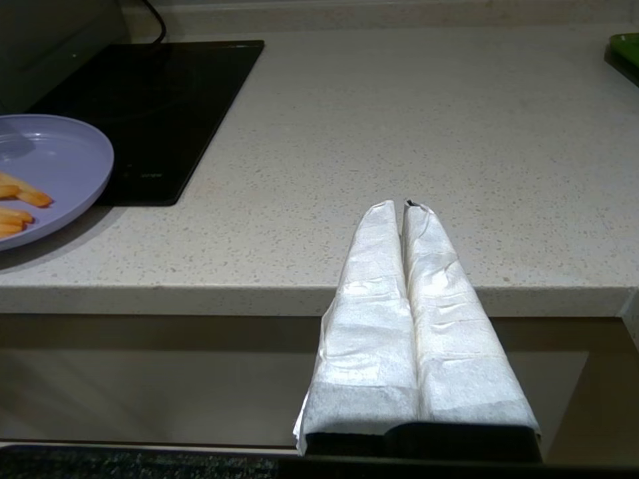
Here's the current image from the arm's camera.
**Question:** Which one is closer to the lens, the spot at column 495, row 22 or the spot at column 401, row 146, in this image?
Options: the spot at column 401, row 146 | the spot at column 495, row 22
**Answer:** the spot at column 401, row 146

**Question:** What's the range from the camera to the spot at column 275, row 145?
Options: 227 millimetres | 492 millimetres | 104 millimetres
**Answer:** 492 millimetres

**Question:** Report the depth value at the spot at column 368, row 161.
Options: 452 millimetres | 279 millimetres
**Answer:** 452 millimetres

